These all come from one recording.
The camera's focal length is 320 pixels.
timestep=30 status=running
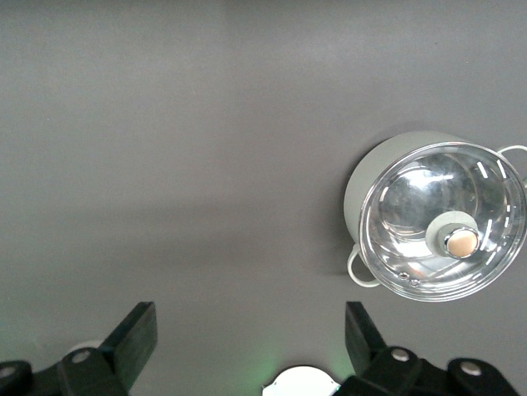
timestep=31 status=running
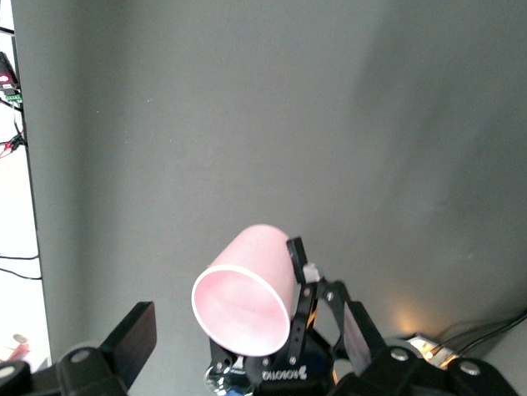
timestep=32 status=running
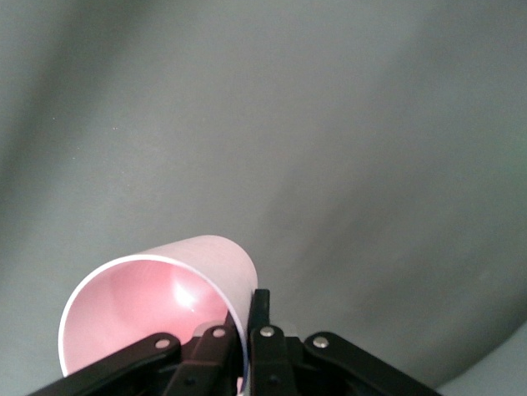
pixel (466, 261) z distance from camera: 656 millimetres
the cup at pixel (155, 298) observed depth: 199 millimetres
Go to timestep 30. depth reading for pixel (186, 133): 573 millimetres
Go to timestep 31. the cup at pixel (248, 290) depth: 268 millimetres
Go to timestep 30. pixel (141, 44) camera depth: 536 millimetres
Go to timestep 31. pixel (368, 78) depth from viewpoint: 545 millimetres
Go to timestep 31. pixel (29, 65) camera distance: 584 millimetres
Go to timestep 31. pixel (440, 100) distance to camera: 549 millimetres
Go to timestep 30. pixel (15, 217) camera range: 639 millimetres
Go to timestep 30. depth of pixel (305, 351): 694 millimetres
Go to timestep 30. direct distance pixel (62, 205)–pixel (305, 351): 580 millimetres
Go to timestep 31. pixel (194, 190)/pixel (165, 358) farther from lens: Pixel (165, 358)
